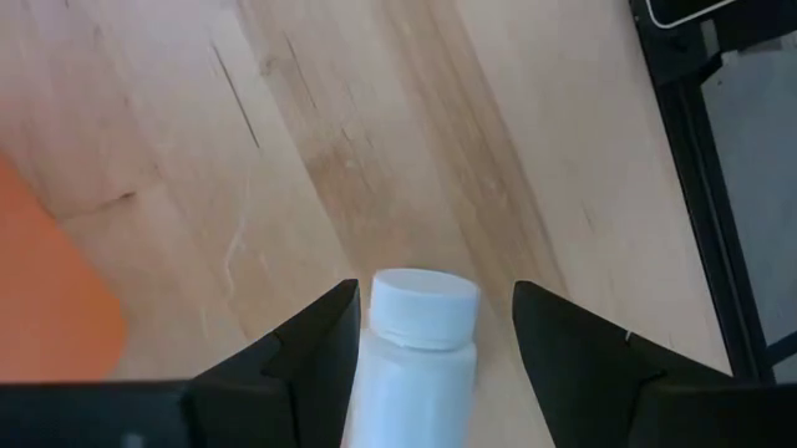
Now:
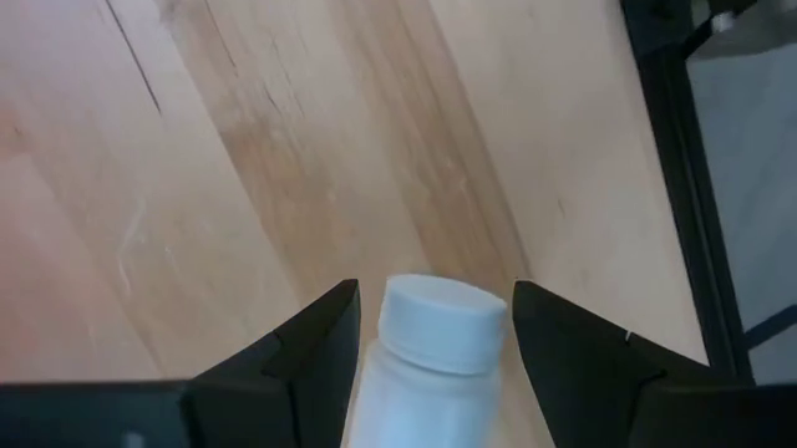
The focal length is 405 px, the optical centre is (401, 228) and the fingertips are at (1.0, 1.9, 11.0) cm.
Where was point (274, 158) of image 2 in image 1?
[348, 182]
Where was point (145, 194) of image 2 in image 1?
[245, 213]
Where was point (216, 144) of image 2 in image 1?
[301, 172]
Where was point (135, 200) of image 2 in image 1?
[237, 218]
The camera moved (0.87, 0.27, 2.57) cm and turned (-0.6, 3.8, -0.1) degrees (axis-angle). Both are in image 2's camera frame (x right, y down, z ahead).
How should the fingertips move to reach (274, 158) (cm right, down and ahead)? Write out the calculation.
In image 1: (348, 182)
Lens distortion: small
With the camera's turn undone = (348, 182) rotated by (0.6, -3.8, 0.1) degrees = (320, 177)
Parallax in x = 320 - 274 = 46 px
Pixels from centre = 320 - 401 = -81 px
Depth = (focal length * move right - pixels from centre * move ahead) / parallax = (405 * 0.87 - (-81) * 2.57) / 46 = (352.35 - (-208.17)) / 46 = 560.52 / 46 = 12.2 cm
Right of the camera = (x - centre x) * depth / focal length = (274 - 401) * 12.2 / 405 = -3.8 cm
Down from the camera = (y - centre y) * depth / focal length = (158 - 228) * 12.2 / 405 = -2.1 cm
Offset = (right, down, depth) - fingertips = (-3.8, -2.1, 12.2) - (1.0, 1.9, 11.0) = (-4.8, -4.0, 1.2) cm
Between the fingers? no
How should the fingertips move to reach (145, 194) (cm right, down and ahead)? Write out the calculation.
In image 1: (245, 213)
Lens distortion: small
With the camera's turn undone = (245, 213) rotated by (0.6, -3.8, 0.1) degrees = (213, 208)
Parallax in x = 213 - 145 = 68 px
Pixels from centre = 213 - 401 = -188 px
Depth = (focal length * move right - pixels from centre * move ahead) / parallax = (405 * 0.87 - (-188) * 2.57) / 68 = (352.35 - (-483.16)) / 68 = 835.51 / 68 = 12.3 cm
Right of the camera = (x - centre x) * depth / focal length = (145 - 401) * 12.3 / 405 = -7.8 cm
Down from the camera = (y - centre y) * depth / focal length = (194 - 228) * 12.3 / 405 = -1.0 cm
Offset = (right, down, depth) - fingertips = (-7.8, -1.0, 12.3) - (1.0, 1.9, 11.0) = (-8.8, -2.9, 1.3) cm
Between the fingers? no
